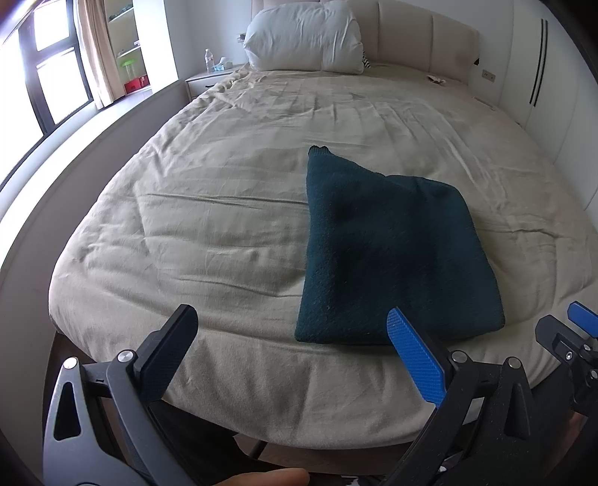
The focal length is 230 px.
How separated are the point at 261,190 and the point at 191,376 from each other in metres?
0.29

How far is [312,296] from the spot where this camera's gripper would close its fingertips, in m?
0.10

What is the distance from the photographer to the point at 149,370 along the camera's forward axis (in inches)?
2.38

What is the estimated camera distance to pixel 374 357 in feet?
0.68

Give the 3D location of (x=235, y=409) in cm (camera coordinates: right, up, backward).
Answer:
(-6.0, -17.8, -18.8)

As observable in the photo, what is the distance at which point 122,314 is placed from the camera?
24.9cm

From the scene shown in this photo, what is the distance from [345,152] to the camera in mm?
432

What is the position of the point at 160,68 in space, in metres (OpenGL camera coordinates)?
(-1.112, 1.438, -1.291)

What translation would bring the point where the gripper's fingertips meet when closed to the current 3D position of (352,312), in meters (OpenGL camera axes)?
(0.058, -0.035, -0.079)

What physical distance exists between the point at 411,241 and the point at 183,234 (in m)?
0.31

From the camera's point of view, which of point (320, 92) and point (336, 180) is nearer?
point (336, 180)

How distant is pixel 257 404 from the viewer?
0.622ft

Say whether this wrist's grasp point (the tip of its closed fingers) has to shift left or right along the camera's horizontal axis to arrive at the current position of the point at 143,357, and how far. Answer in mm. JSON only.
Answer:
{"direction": "left", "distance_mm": 55}

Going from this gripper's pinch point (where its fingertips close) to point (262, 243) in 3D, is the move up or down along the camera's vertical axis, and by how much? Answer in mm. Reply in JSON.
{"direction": "up", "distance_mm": 31}

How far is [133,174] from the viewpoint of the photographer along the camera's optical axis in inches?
17.68

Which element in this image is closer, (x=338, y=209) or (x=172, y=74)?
(x=338, y=209)

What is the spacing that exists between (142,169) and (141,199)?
0.13 metres

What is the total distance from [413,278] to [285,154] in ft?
1.05

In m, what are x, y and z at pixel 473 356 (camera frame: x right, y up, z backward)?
(0.211, -0.135, -0.180)

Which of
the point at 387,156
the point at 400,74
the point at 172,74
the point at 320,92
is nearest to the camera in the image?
the point at 387,156

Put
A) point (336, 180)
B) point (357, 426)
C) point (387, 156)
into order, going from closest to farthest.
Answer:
point (357, 426) < point (336, 180) < point (387, 156)

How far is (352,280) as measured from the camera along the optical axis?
22.7cm

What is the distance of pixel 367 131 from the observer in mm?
496

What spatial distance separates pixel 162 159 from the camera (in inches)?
18.01

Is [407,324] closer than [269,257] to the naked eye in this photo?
Yes

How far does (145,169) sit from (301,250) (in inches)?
17.02

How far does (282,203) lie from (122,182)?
1.378 feet
